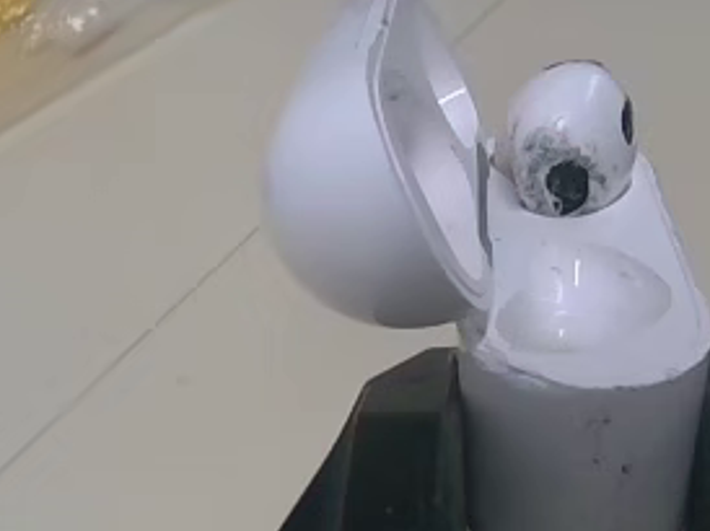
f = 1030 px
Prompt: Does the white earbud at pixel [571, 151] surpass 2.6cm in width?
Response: Nope

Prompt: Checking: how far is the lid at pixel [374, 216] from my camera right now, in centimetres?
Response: That's 7.3cm.

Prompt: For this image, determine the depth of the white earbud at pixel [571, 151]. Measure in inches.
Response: 3.4in.

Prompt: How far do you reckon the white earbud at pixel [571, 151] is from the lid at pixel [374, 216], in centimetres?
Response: Somewhere around 2.0cm.

